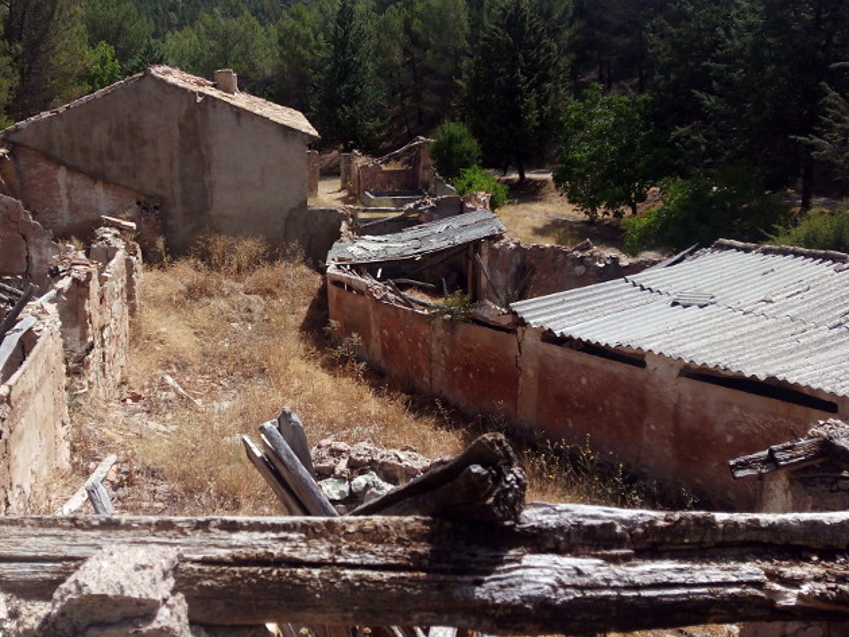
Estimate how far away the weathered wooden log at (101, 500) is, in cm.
613.7
